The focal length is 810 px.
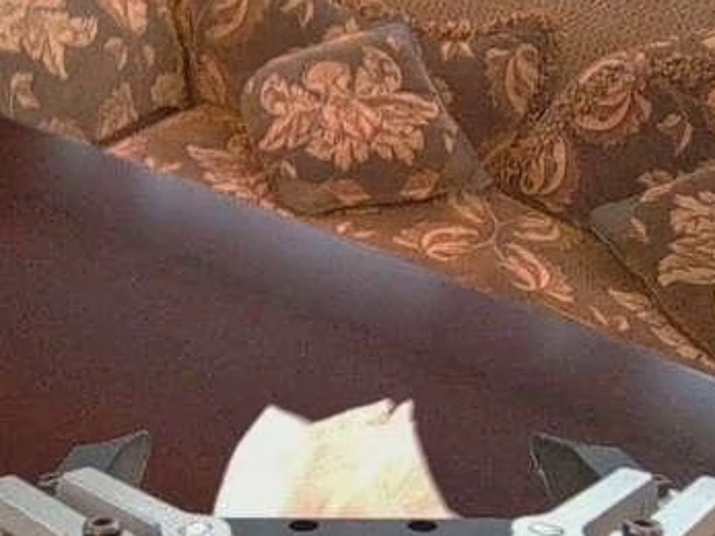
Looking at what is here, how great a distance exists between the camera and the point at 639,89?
1.330 m

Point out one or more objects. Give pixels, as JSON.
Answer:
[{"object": "wad", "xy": [310, 469]}]

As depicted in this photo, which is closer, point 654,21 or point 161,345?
point 161,345

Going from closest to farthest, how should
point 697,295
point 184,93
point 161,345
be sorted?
point 161,345 → point 697,295 → point 184,93

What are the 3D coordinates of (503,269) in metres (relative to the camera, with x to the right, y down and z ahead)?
(0.216, 0.001, 1.216)

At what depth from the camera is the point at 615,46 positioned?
4.681ft

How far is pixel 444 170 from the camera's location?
130.3cm

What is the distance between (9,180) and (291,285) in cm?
18.2

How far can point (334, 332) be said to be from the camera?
0.414 metres

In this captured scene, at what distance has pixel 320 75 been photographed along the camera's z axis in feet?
4.466

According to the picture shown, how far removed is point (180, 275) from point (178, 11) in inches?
46.84

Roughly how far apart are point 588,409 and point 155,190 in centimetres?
27.7

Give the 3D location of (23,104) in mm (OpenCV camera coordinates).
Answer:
(-489, -241, 1149)

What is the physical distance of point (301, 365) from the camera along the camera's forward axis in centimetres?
38.7

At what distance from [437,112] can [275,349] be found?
1.000 metres

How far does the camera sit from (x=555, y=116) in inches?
54.71

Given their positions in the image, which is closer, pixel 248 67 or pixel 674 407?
pixel 674 407

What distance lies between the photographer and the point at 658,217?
1230 millimetres
